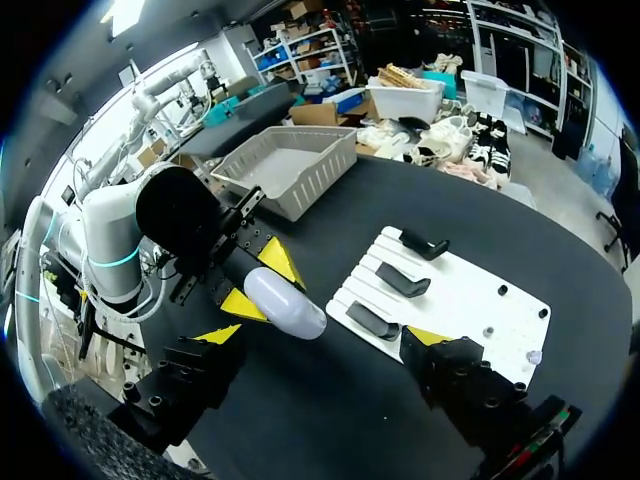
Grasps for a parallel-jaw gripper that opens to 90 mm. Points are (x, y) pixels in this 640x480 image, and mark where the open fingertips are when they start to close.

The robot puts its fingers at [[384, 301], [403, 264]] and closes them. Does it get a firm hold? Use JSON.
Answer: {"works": true}

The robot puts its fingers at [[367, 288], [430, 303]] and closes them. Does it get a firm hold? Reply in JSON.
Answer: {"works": false, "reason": "slips"}

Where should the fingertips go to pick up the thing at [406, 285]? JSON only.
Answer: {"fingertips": [[392, 299], [409, 272]]}

